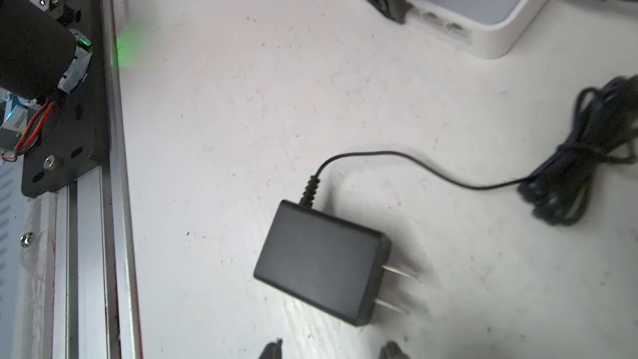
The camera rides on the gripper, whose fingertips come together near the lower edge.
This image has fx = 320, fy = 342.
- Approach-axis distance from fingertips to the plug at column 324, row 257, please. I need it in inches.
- The plug at column 324, row 257 is 1.6 in ahead.
